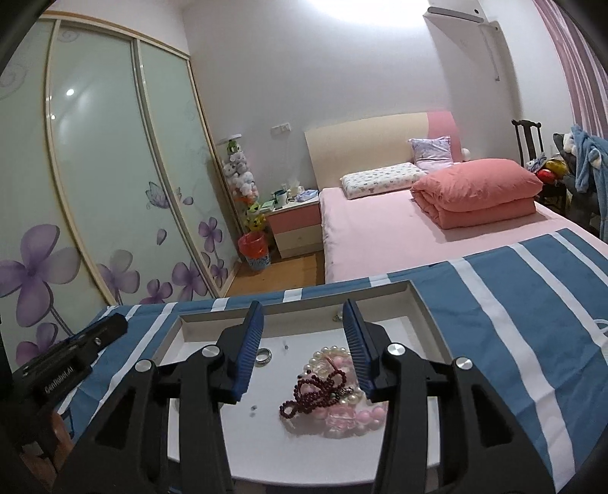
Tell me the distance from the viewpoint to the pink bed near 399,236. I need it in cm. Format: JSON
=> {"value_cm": 107.3}
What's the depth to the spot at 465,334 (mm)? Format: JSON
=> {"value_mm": 196}
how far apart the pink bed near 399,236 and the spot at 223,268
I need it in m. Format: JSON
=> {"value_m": 1.447}
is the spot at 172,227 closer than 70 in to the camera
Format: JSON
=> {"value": true}
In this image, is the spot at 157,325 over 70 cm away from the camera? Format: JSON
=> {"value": false}
